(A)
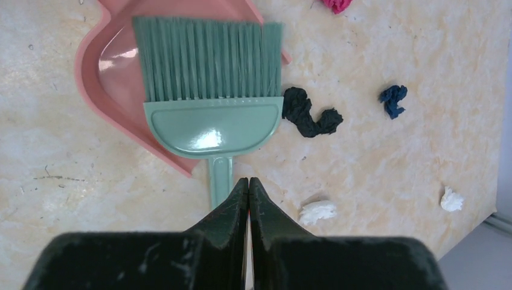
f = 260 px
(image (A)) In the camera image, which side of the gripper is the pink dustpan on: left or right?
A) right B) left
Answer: B
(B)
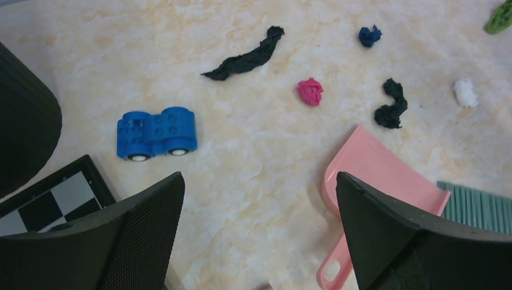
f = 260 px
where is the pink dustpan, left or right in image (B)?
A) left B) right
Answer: B
